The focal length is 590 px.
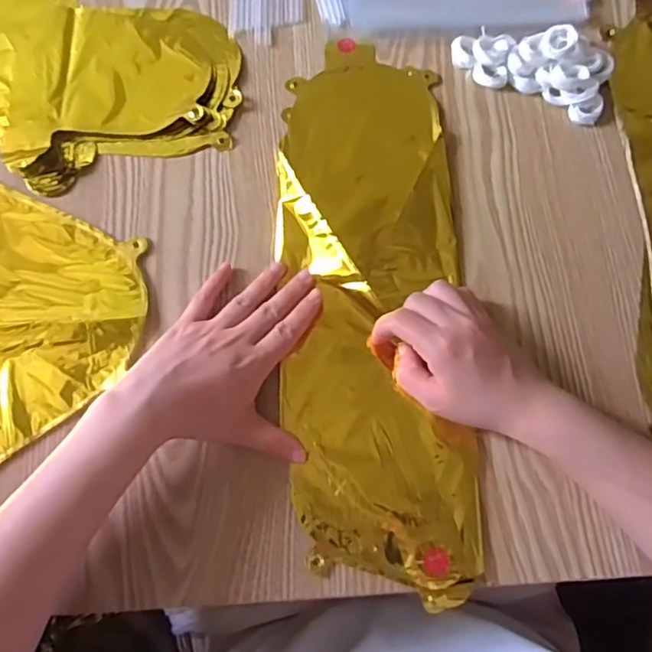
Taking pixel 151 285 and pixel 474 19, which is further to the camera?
pixel 474 19

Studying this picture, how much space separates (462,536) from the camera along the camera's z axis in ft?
1.288

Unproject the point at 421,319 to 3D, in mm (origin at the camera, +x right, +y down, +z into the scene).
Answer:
(63, -4, 391)

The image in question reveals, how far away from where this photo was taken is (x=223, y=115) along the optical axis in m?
0.481

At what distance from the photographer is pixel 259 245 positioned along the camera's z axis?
457 mm

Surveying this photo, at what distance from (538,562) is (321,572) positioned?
5.68 inches

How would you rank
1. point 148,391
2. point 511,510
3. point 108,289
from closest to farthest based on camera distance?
point 148,391, point 511,510, point 108,289

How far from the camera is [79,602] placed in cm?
38.5

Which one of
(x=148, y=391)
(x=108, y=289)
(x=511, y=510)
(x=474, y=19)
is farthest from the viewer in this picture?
(x=474, y=19)

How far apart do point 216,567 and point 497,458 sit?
205mm

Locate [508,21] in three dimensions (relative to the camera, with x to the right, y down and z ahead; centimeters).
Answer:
(15.5, -25.8, 50.0)

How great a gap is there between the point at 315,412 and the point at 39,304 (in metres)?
0.222

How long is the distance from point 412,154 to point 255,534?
12.16 inches

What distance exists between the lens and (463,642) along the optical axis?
0.444 m

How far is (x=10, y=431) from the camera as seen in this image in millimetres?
415

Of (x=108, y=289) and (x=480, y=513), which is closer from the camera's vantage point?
(x=480, y=513)

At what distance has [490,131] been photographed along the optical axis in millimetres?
481

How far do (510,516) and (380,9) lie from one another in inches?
16.81

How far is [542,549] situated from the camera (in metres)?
0.395

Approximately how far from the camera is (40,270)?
1.469ft

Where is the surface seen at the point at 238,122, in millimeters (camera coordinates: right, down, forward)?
(-72, -167, 484)

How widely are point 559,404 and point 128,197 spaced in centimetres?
35.2
